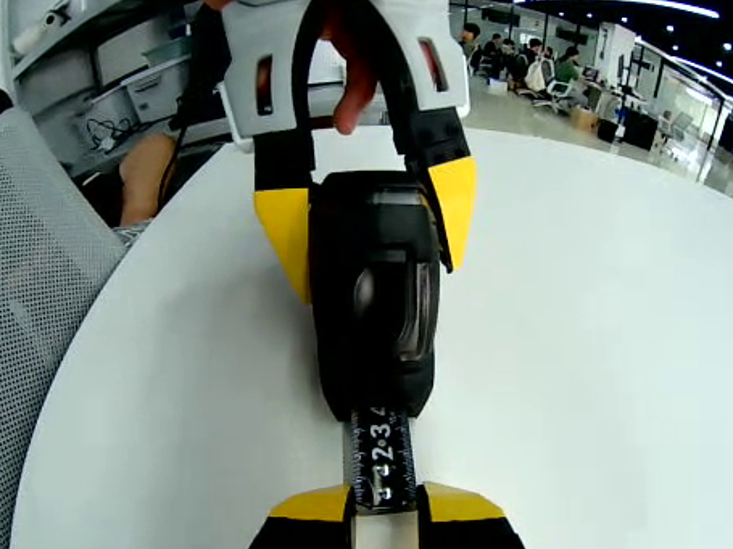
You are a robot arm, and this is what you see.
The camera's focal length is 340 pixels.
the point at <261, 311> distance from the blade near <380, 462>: 117 millimeters
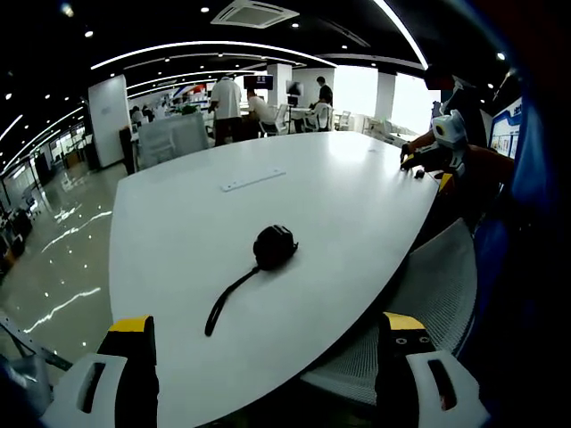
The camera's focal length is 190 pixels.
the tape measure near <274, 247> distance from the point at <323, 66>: 6524 millimeters
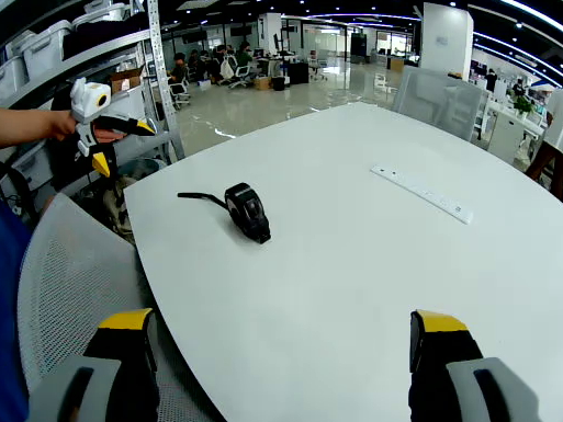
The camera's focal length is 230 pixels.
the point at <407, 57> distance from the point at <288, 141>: 6538 millimeters
